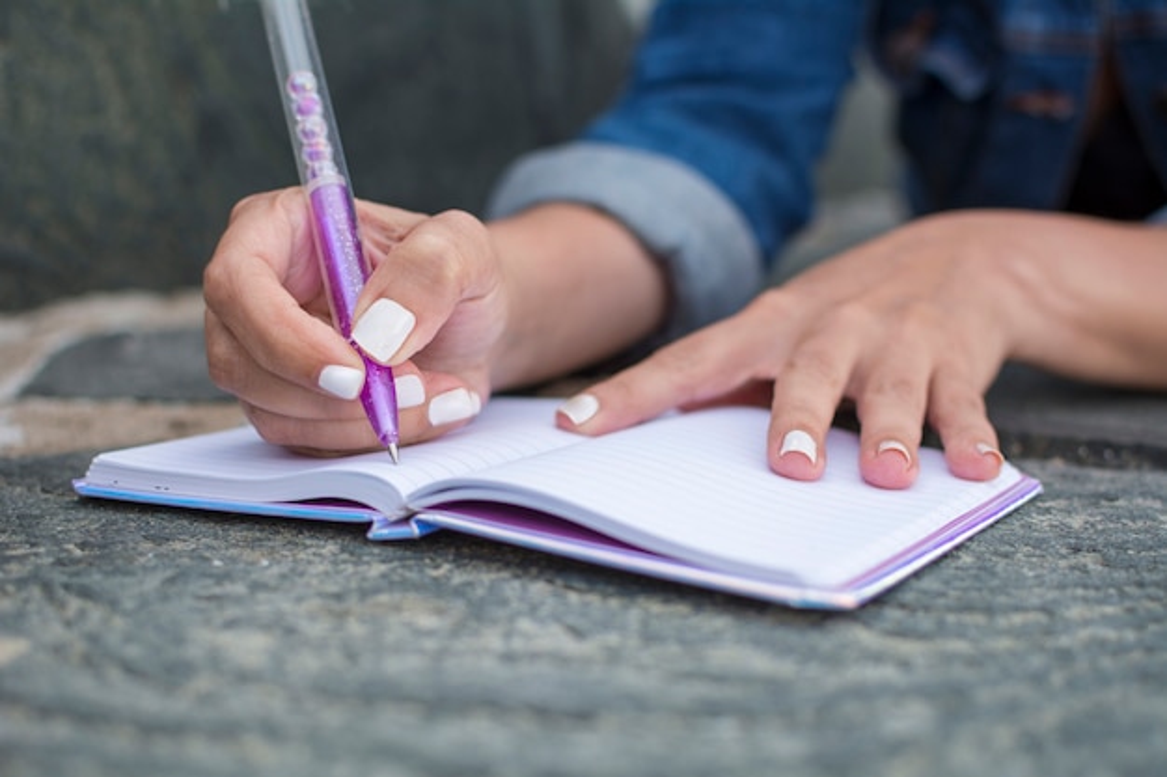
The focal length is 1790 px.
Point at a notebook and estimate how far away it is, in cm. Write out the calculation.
Position in the image: (597, 502)
Endpoints: (90, 464), (1022, 502)
Span in pixels = √((1022 − 90)² + (502 − 464)²) = 933 px
Actual span ≈ 24.0 cm
Distance = focal length × actual span ÷ span in pixels = 1790 × 24.0 ÷ 933 = 46.0 cm
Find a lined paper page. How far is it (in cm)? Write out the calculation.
Position in the image: (735, 498)
Endpoints: (427, 498), (981, 504)
Span in pixels = √((981 − 427)² + (504 − 498)²) = 554 px
Actual span ≈ 14.0 cm
Distance = focal length × actual span ÷ span in pixels = 1790 × 14.0 ÷ 554 = 45.2 cm
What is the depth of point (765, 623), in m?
0.408
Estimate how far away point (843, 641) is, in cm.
40.0
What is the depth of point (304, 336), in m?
0.463
